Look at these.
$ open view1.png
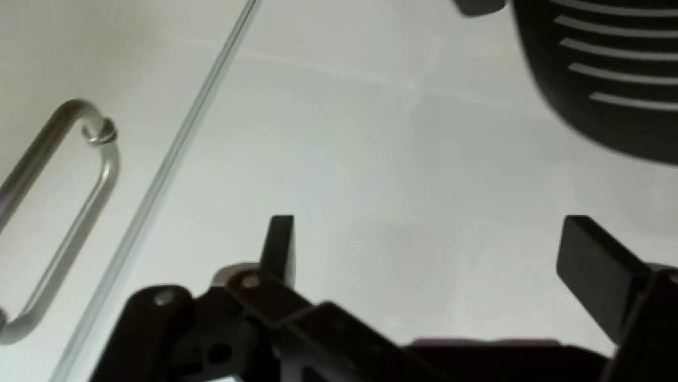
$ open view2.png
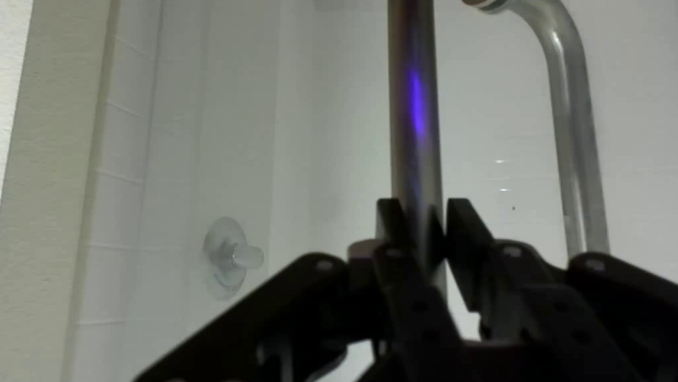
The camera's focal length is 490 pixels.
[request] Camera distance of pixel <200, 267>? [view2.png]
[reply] Approximately 36.7 inches
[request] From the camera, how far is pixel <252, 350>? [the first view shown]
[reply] Approximately 4.7 inches
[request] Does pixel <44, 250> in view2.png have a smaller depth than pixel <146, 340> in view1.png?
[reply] No
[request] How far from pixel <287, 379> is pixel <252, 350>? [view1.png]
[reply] Approximately 0.8 inches
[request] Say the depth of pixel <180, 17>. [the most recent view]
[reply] Approximately 33.1 inches
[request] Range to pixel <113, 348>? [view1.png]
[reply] Approximately 3.7 inches
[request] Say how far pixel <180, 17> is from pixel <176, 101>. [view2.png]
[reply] Approximately 5.7 inches
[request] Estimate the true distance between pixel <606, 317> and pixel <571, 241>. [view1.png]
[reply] Approximately 1.1 inches
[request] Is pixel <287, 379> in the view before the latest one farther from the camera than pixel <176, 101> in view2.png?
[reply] No
